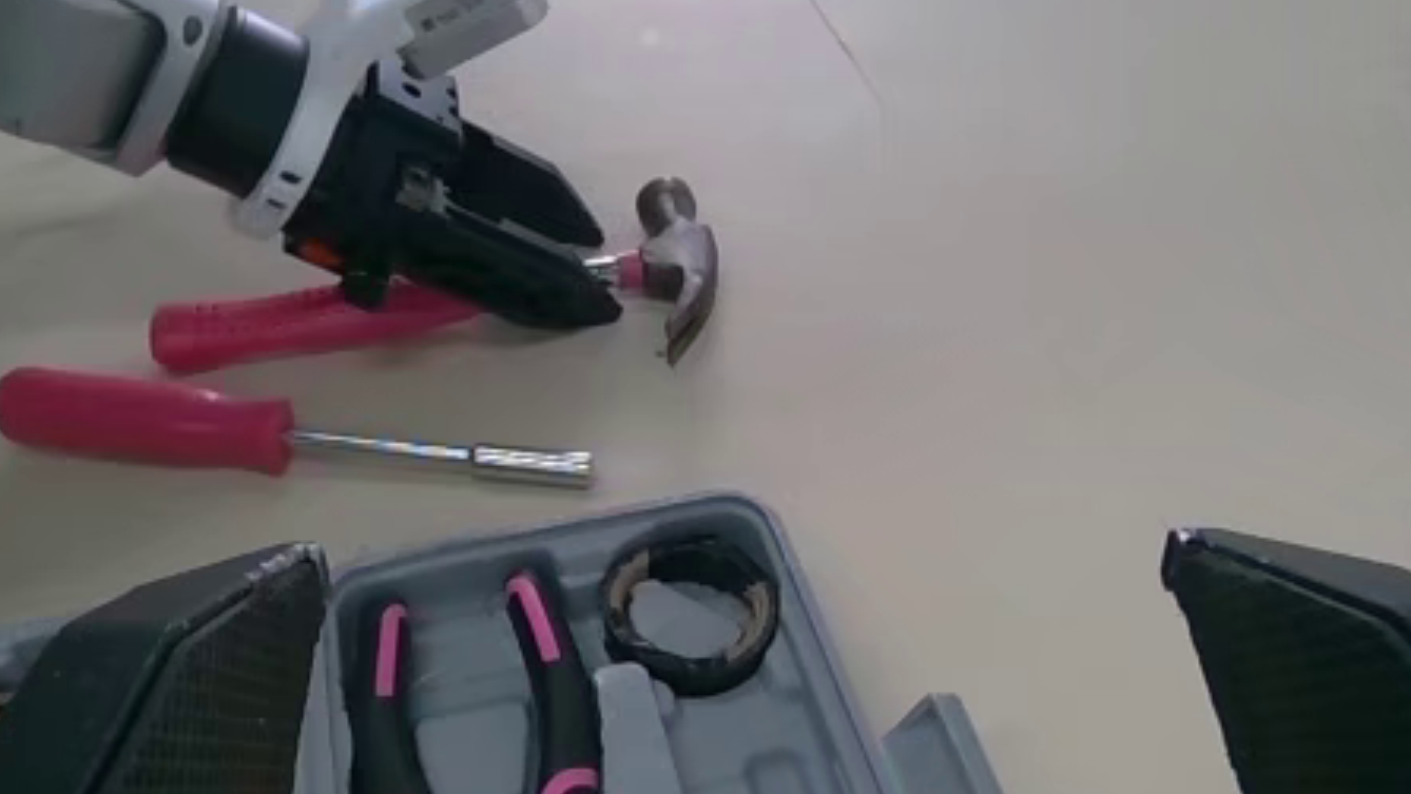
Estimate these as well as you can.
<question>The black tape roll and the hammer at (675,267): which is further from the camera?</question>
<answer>The hammer.</answer>
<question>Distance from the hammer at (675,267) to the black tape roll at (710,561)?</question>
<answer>0.133 m.</answer>
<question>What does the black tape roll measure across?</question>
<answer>0.043 m.</answer>
